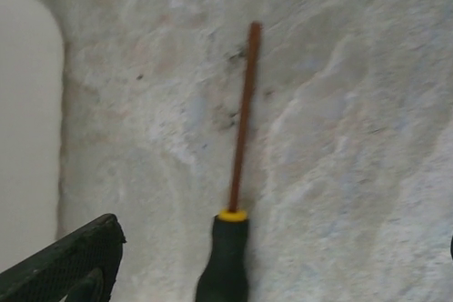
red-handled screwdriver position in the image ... Not found.
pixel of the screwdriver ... x=238, y=157
